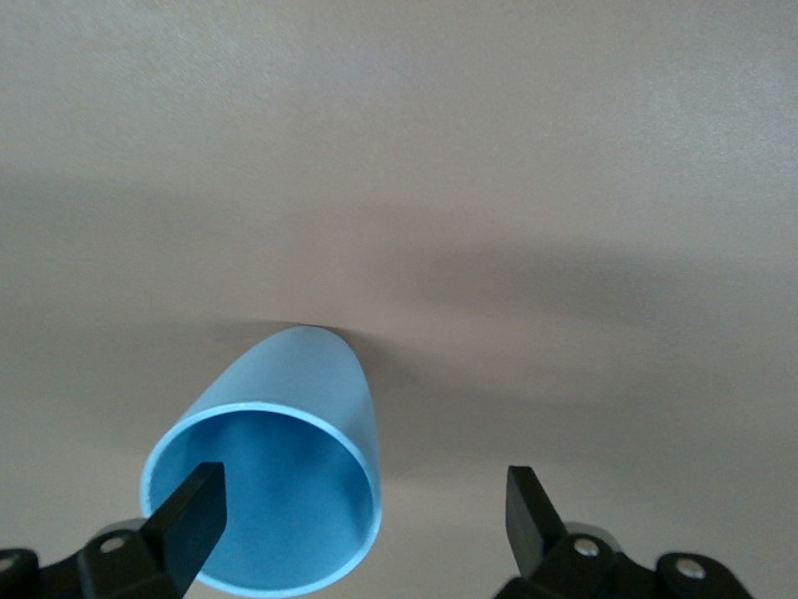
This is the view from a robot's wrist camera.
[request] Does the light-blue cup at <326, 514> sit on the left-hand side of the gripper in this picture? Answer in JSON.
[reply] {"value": true}
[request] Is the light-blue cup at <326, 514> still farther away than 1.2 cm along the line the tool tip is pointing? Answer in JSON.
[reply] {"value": true}
